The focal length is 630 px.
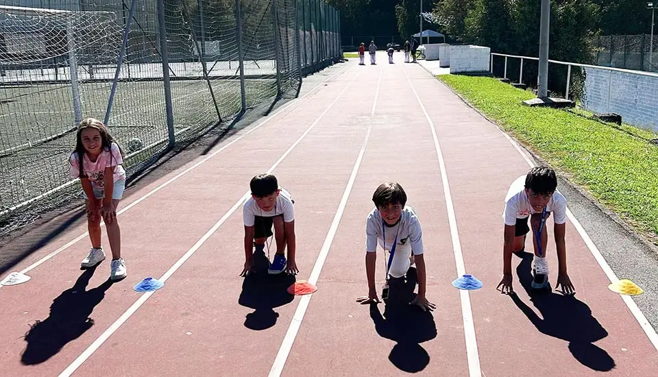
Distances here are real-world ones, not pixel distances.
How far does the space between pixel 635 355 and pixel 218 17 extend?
49.1 ft

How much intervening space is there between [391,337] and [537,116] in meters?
11.7

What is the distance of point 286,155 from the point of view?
11.4m

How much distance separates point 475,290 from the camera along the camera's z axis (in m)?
5.28

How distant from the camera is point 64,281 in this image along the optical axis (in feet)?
18.9

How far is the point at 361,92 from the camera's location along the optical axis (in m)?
22.8

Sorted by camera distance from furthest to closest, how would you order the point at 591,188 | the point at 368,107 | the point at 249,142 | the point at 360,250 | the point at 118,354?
the point at 368,107
the point at 249,142
the point at 591,188
the point at 360,250
the point at 118,354

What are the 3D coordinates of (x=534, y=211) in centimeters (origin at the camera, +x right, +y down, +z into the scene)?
(173, 19, 530)

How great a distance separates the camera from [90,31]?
12242mm

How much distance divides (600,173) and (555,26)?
27.7 meters

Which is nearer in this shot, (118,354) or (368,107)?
(118,354)

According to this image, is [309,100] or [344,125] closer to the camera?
[344,125]

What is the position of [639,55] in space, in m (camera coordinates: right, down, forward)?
(18.60, -7.99, 37.75)

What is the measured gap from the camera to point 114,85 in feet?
34.6

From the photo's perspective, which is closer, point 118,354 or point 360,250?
point 118,354

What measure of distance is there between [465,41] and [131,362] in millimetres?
41179

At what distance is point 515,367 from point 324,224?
11.5ft

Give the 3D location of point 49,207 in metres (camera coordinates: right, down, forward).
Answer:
(-3.68, 0.25, 8.27)

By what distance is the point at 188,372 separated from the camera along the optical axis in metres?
4.14

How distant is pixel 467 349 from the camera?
4.34 m

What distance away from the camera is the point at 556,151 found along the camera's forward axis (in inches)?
416

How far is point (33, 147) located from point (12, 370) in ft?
31.1

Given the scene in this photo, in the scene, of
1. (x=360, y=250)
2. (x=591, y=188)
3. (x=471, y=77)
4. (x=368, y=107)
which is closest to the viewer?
(x=360, y=250)
